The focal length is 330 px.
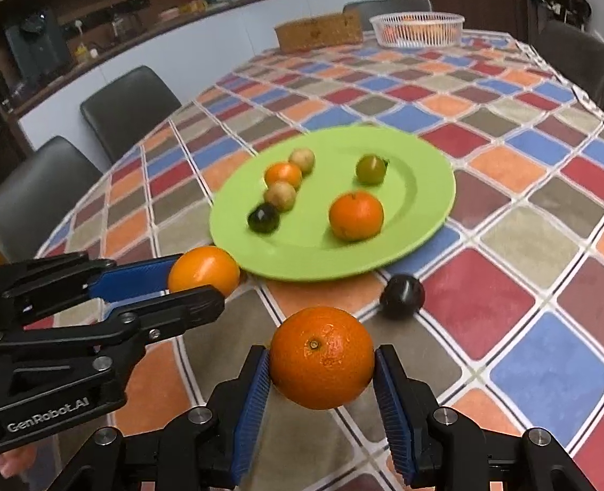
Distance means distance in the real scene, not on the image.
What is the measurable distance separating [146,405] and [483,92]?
575 millimetres

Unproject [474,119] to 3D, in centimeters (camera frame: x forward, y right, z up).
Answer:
(36.1, 21.9, 16.7)

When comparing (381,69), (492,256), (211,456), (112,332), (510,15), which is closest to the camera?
(211,456)

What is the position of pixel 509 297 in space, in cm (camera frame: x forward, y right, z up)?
(18.4, 13.7, -3.3)

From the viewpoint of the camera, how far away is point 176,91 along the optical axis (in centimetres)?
130.6

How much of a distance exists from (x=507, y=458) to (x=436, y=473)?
0.020 m

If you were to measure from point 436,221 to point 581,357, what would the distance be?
0.458ft

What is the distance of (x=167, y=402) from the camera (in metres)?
0.192

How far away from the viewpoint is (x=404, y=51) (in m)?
0.670

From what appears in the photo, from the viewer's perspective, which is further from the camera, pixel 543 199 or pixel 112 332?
pixel 543 199

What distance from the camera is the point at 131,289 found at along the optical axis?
0.157 metres

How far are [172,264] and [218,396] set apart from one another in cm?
9.7

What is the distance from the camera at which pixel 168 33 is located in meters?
1.196

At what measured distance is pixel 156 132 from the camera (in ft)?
2.113

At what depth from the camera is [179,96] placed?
1.322 metres

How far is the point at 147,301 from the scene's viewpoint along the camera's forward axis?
0.125m

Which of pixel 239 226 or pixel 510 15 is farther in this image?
pixel 510 15

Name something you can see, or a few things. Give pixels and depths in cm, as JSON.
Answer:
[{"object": "mandarin", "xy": [322, 357], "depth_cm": 10.6}]
